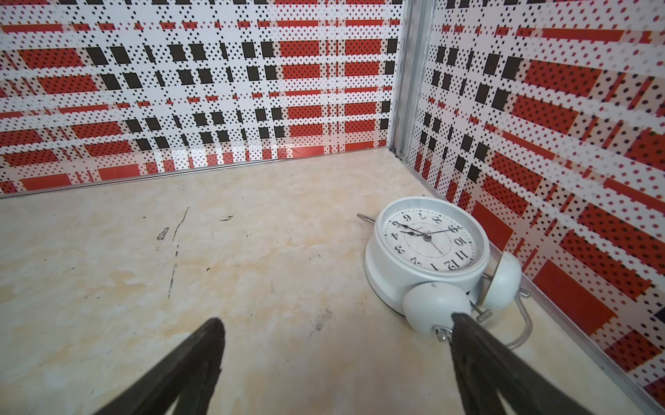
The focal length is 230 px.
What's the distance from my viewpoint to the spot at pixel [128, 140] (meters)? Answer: Around 0.427 meters
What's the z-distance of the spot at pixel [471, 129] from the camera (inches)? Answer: Around 13.9 inches
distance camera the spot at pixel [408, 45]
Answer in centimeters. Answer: Around 43.0 centimeters
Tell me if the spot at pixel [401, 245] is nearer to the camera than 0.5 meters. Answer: Yes
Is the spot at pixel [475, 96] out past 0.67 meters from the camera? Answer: No
